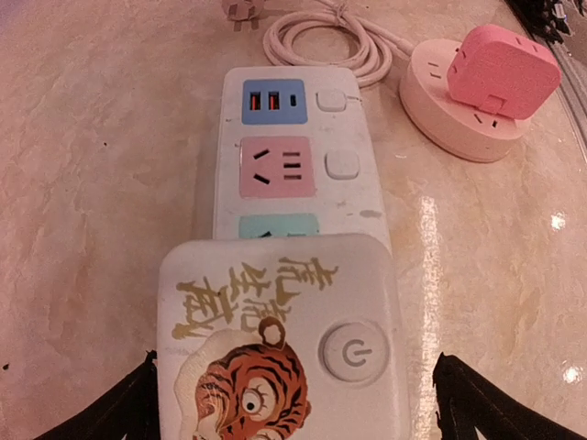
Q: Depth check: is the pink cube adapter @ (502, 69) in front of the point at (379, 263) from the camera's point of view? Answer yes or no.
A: No.
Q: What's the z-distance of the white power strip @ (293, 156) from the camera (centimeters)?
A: 15.1
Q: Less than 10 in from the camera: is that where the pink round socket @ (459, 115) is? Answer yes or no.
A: Yes.
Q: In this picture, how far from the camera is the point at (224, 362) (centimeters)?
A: 6.1
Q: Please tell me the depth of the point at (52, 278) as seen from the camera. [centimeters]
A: 14.9
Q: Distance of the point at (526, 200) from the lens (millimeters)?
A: 189
